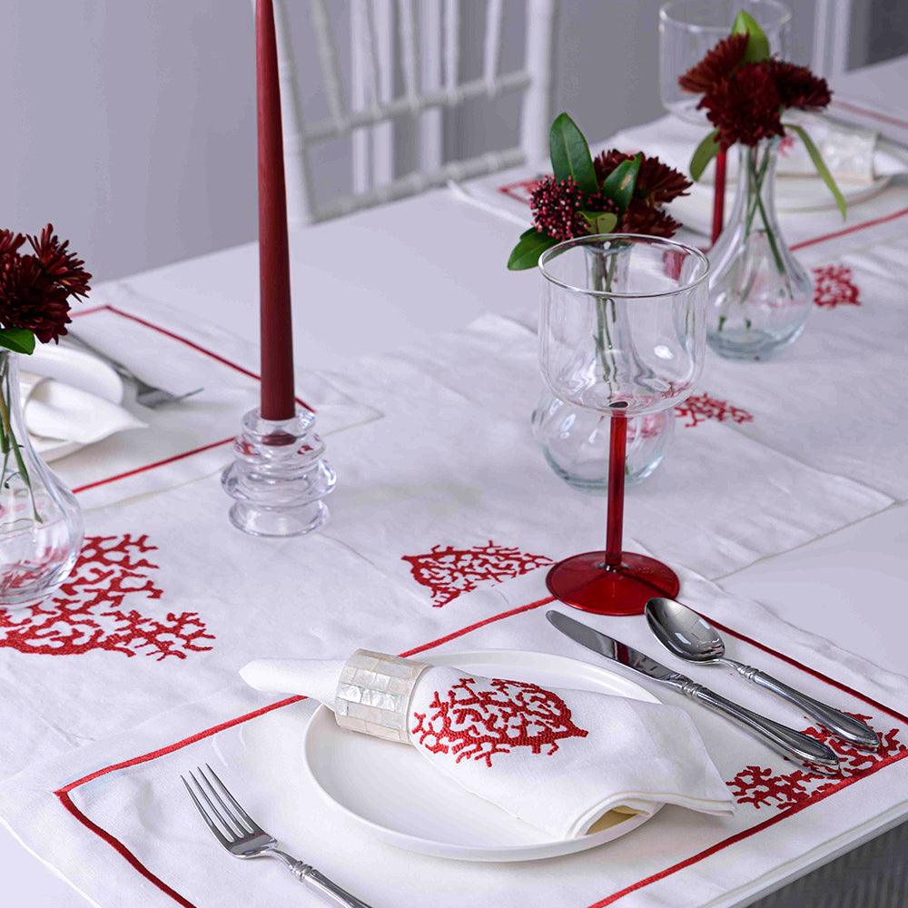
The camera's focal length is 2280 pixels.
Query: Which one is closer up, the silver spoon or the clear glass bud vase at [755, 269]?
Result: The silver spoon
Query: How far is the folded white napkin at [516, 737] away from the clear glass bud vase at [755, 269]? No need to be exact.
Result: About 0.5m
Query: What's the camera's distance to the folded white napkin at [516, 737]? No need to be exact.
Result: About 1.1m
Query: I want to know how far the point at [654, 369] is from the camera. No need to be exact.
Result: About 1.2m
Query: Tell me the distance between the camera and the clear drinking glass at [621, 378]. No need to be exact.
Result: About 1.2m
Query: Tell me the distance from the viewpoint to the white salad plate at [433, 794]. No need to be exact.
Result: About 1.1m
